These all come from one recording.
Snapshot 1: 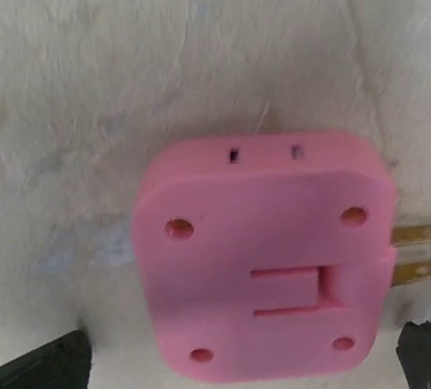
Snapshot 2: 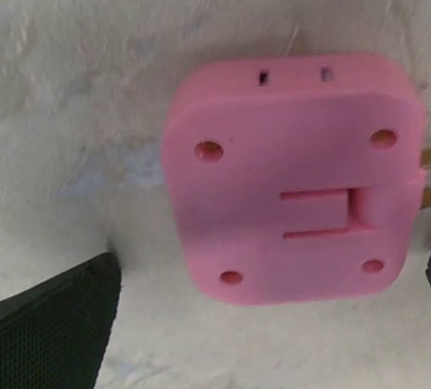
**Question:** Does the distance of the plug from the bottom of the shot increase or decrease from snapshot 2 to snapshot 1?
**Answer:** Decrease

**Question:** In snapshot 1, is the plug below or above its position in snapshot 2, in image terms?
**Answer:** Below

